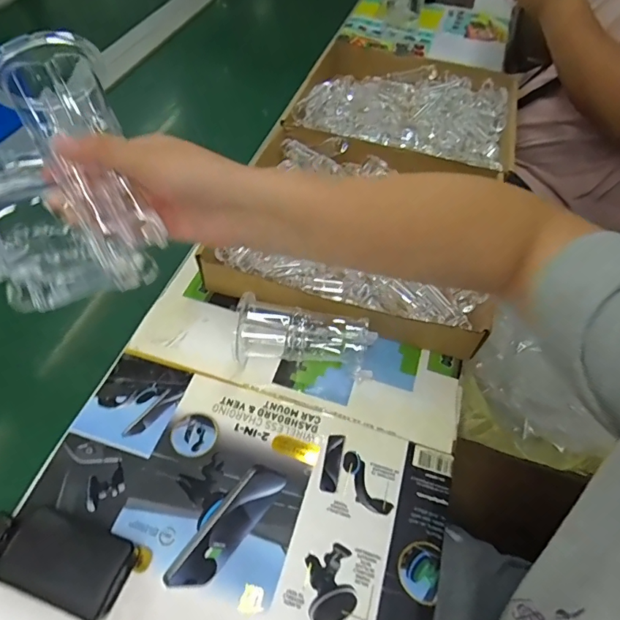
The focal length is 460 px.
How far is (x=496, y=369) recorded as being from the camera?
718 mm

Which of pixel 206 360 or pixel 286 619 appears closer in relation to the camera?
pixel 286 619

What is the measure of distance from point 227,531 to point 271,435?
0.088 m

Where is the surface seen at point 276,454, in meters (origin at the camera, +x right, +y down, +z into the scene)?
(-0.030, 0.129, 0.413)

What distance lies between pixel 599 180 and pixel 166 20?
1012mm

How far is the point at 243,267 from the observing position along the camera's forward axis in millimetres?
486

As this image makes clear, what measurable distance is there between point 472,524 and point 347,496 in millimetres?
252

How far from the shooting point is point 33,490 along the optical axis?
1.246ft

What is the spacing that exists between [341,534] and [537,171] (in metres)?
0.743

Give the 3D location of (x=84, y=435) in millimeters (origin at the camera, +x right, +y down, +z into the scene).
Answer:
(-201, 112, 410)

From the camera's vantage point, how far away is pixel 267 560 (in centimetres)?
36.1

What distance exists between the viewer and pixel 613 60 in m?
0.675

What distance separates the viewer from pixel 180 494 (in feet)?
1.272

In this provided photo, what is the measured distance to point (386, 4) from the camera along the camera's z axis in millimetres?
970

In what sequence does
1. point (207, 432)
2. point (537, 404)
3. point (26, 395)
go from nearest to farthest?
point (207, 432) → point (537, 404) → point (26, 395)

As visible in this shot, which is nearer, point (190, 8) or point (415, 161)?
point (415, 161)

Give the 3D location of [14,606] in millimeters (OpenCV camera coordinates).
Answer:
(-207, 208, 323)

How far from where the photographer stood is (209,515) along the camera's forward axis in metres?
0.380

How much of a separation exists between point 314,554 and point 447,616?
0.645 feet

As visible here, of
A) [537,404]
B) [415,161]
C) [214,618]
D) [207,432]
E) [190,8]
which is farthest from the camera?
[190,8]

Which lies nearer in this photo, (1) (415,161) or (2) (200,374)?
(2) (200,374)

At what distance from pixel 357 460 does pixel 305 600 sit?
0.116 metres

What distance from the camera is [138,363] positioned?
1.513ft
